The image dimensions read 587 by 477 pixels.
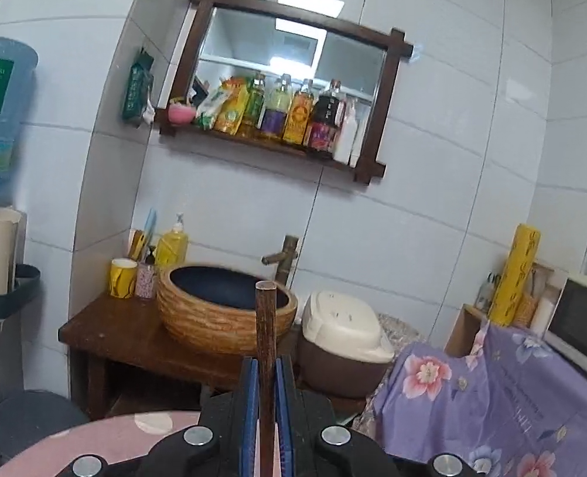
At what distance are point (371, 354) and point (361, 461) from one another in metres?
0.755

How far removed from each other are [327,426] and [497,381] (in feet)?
3.798

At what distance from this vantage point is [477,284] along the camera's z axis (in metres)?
1.301

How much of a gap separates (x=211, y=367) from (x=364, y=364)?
0.355 metres

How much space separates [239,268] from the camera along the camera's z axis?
1.211 meters

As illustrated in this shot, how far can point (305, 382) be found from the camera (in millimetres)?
820

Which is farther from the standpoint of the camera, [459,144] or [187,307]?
[459,144]

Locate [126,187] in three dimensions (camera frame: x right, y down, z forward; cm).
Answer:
(-51.6, -17.0, 103.4)

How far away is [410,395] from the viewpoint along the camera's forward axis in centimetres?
80.9

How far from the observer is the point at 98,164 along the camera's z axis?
79.9cm

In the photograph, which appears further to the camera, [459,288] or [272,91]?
[459,288]

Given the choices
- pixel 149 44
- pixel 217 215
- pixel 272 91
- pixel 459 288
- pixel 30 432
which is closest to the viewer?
pixel 30 432

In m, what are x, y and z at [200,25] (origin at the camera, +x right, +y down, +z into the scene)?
(-0.297, -0.734, 1.042)

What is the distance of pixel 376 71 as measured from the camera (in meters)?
1.149

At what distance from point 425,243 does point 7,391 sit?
1451 millimetres

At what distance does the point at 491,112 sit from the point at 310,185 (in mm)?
787

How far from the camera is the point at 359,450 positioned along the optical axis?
0.221 ft

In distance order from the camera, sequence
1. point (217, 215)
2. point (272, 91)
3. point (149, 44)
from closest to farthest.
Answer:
point (149, 44) → point (272, 91) → point (217, 215)

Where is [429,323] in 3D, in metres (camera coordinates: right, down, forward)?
(0.535, 0.321, 1.309)

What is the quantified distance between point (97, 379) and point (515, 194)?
5.182ft

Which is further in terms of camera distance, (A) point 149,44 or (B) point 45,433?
(A) point 149,44

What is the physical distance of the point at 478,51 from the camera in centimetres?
114.3

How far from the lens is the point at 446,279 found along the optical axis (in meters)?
1.285
